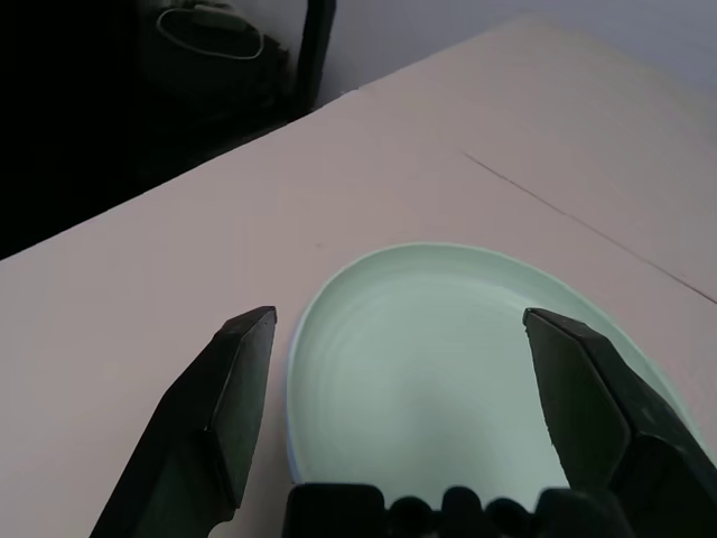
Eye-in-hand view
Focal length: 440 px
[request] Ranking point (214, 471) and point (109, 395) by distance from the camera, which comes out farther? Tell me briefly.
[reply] Point (109, 395), it's more distant.
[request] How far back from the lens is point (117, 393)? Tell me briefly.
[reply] 19.1 centimetres.
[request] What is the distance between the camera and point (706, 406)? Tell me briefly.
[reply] 26.8 centimetres, roughly.
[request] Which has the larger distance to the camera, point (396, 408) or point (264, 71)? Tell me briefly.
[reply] Point (264, 71) is more distant.
